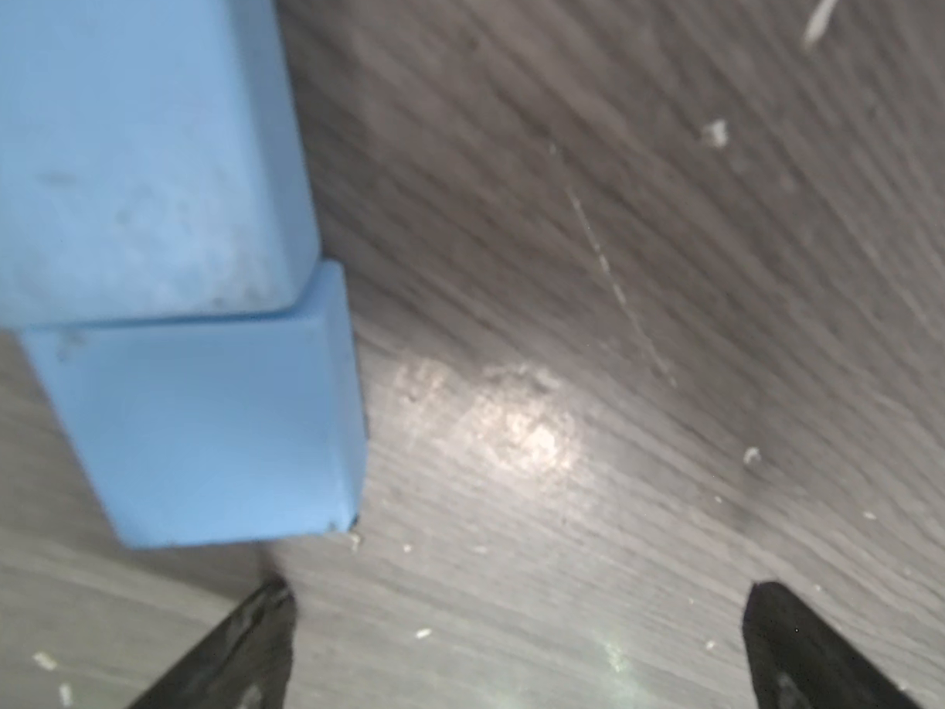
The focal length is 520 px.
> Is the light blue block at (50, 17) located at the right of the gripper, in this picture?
no
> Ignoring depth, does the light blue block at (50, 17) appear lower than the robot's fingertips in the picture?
no
